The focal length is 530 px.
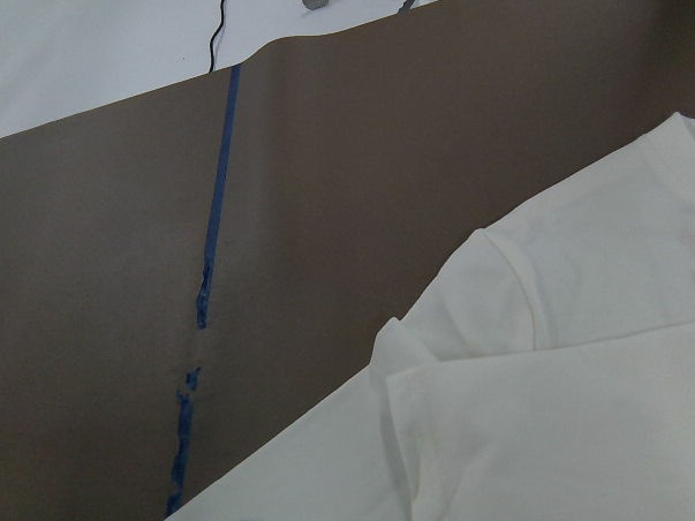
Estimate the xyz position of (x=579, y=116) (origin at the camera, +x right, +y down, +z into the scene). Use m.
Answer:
(0.146, -0.090, 0.336)

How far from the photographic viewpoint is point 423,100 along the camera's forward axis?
0.39 m

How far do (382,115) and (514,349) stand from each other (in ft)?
0.66

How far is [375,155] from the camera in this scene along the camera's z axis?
14.99 inches

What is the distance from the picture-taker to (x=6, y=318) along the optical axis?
44.3cm

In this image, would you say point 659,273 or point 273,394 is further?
point 273,394

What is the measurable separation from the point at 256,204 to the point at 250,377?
133mm

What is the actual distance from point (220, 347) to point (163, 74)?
0.50 metres

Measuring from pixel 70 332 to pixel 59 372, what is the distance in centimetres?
3.1

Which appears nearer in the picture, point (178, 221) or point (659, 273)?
point (659, 273)

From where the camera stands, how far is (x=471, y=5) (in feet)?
1.36

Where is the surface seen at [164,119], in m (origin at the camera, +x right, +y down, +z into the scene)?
(-0.169, -0.130, 0.487)

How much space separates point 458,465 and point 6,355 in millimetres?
363

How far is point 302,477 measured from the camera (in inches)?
11.65

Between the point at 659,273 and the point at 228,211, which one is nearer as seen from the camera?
the point at 659,273

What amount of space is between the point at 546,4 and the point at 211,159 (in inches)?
11.14

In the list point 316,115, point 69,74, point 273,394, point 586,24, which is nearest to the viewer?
point 273,394

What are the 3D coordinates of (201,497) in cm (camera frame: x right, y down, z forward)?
(-8.5, 13.8, 31.1)

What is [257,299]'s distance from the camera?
36.1 centimetres

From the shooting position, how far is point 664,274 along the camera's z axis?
276 millimetres

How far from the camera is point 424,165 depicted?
0.36 meters

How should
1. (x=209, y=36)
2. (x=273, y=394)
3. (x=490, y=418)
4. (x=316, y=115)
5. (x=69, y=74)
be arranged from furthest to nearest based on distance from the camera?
(x=69, y=74) → (x=209, y=36) → (x=316, y=115) → (x=273, y=394) → (x=490, y=418)

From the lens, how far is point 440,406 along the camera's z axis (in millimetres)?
286
